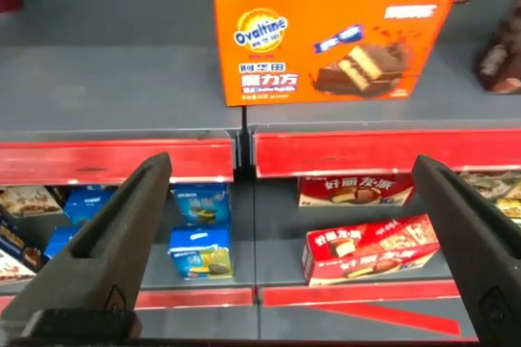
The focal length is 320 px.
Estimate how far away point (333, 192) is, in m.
0.66
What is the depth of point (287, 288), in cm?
59.4
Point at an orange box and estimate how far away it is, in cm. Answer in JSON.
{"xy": [310, 51], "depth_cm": 25.5}
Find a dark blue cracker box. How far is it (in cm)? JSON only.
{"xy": [199, 249], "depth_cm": 50.0}
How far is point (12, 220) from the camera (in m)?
0.63
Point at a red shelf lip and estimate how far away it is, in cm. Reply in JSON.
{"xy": [62, 162], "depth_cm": 27.9}
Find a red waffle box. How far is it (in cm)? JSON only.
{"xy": [362, 251], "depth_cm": 52.9}
